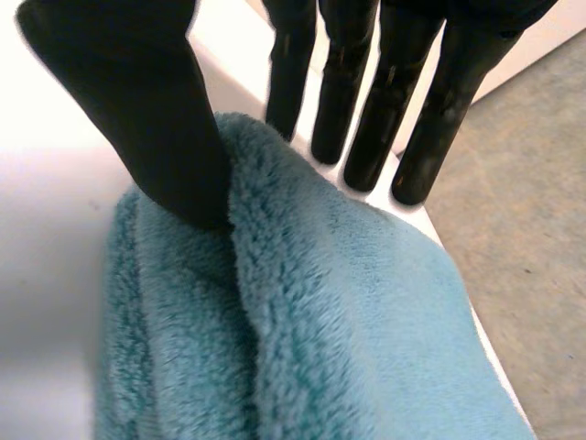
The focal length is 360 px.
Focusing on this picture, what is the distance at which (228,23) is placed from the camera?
375 mm

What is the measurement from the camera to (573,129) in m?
0.604

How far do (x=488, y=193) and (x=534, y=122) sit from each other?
0.508ft

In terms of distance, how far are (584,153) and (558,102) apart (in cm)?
12.0

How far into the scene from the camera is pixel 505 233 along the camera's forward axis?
61.2 cm

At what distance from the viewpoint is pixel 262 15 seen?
534 mm

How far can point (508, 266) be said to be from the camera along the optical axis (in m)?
0.588

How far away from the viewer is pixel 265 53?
1.378 ft

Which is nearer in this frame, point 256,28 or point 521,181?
point 256,28

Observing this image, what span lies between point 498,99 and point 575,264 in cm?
36.3

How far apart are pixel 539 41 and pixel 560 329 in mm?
507

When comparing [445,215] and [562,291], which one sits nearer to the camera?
[562,291]

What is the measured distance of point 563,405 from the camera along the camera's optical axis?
476 mm

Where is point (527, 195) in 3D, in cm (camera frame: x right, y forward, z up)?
(40.7, 61.1, 3.6)

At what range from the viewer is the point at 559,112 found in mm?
631

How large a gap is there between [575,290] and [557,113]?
318 millimetres

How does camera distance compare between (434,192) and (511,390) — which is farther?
(434,192)

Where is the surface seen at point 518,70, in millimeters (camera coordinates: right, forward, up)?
(443, 692, 284)

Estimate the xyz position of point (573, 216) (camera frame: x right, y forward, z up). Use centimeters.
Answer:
(44.0, 55.4, 0.0)

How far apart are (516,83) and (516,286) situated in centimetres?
40.9

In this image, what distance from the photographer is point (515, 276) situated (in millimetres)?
575
